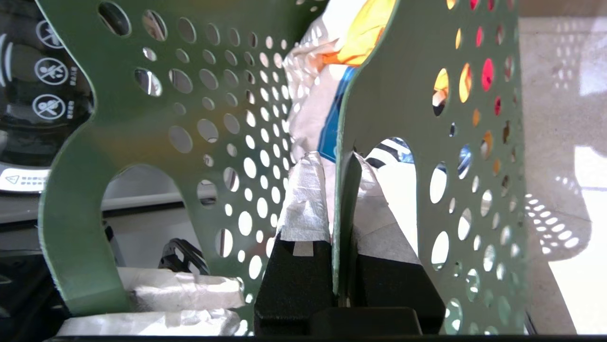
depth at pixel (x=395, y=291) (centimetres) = 7
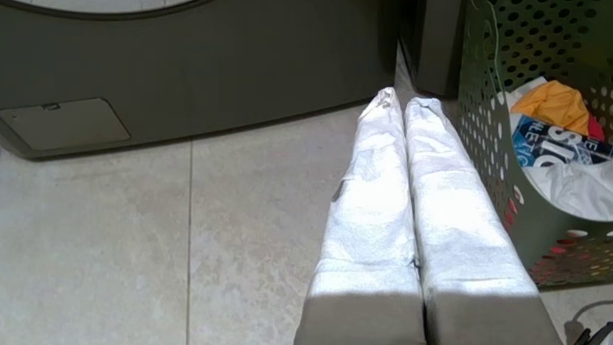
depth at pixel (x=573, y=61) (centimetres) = 79
